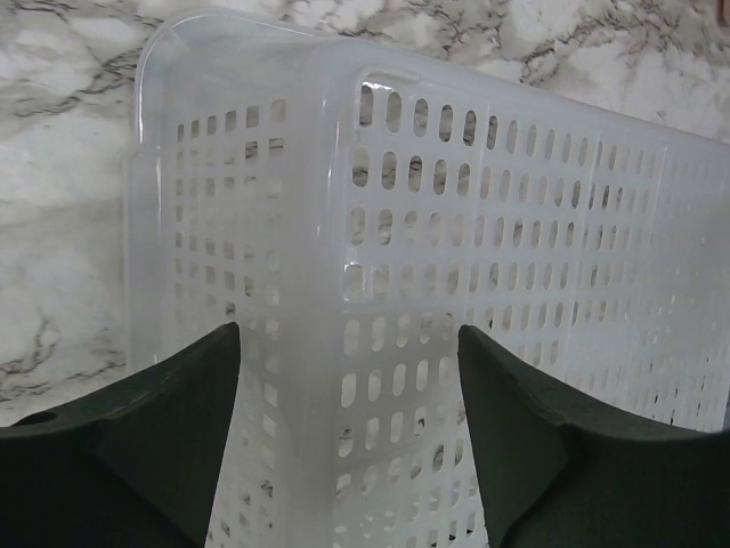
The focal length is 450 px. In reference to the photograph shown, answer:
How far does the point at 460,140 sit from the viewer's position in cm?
13.6

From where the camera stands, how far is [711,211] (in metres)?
0.243

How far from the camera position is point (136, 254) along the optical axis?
7.31 inches

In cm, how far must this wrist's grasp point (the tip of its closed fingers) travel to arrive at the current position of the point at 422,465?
5.1

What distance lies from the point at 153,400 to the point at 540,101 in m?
0.148

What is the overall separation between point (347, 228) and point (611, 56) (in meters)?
0.307

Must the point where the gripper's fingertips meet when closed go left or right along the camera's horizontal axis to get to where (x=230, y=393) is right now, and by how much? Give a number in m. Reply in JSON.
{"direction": "left", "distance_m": 0.035}

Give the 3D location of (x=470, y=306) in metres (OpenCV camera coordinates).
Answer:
(0.034, 0.009, 0.152)

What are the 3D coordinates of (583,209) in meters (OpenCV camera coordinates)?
(0.085, -0.028, 0.177)

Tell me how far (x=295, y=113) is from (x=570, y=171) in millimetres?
108

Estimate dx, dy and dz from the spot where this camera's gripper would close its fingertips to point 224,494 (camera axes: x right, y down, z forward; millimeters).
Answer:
(-46, 60, 12)

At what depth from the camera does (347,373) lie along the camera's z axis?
12.7cm

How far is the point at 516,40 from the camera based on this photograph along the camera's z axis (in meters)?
0.272

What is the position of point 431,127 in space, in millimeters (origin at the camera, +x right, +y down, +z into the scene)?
(18, -44, 130)

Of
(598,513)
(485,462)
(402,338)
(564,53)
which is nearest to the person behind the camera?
(598,513)

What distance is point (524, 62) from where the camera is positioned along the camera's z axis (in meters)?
0.278

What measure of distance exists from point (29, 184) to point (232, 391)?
113mm

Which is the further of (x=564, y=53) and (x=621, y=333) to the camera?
(x=564, y=53)

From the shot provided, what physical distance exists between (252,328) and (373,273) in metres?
0.042

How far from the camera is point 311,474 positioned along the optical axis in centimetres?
12.8

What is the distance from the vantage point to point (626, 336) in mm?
214

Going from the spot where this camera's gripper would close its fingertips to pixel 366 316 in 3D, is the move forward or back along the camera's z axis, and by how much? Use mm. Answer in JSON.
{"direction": "back", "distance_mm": 21}

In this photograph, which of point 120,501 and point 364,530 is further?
point 364,530

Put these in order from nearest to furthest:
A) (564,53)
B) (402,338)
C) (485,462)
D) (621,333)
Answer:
(485,462), (402,338), (621,333), (564,53)

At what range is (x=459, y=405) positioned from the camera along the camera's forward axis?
15.8 cm

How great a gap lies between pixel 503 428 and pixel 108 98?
18.4 centimetres
